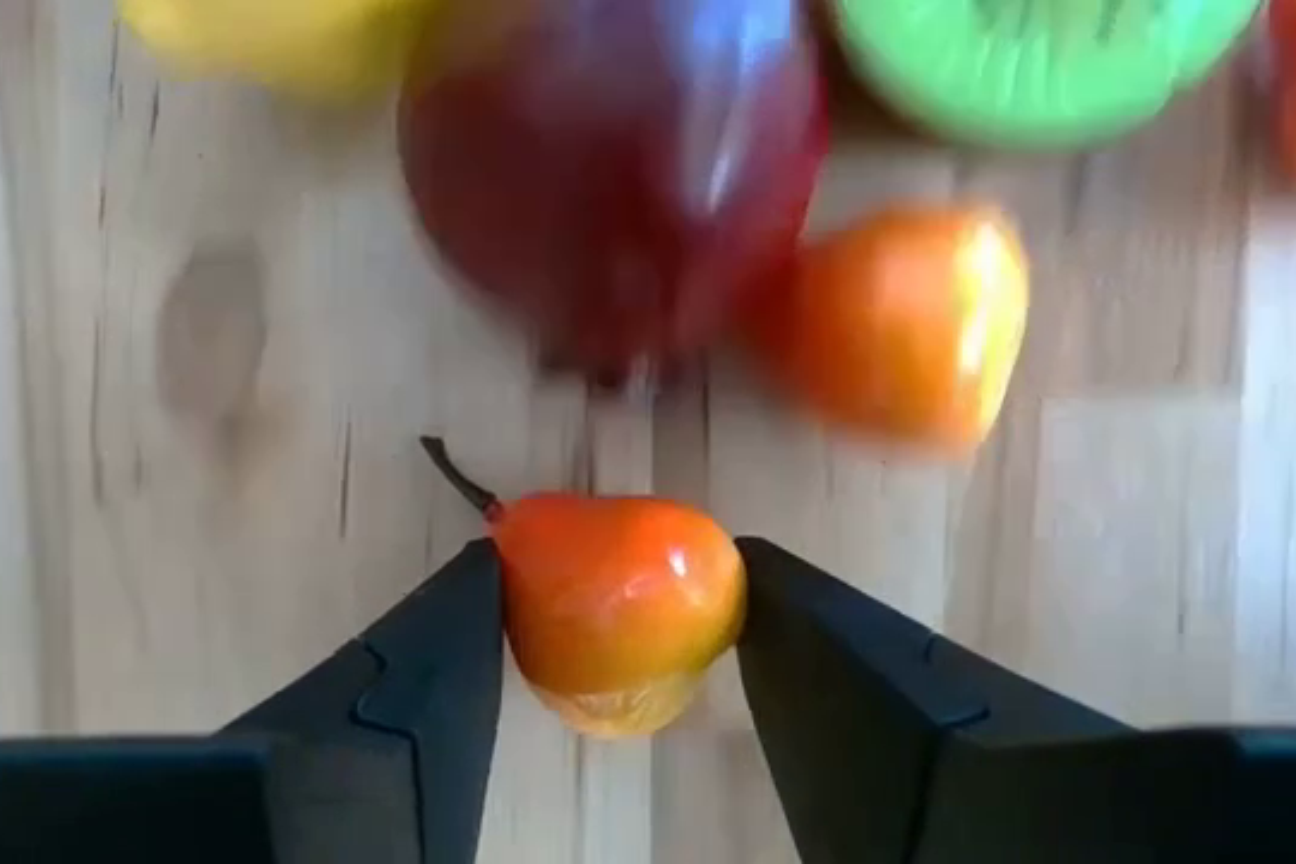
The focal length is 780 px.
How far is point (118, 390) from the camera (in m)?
0.116
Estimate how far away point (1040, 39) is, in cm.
8.1
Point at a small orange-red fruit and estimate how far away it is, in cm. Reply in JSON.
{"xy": [615, 598], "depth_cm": 8.4}
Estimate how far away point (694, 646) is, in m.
0.086
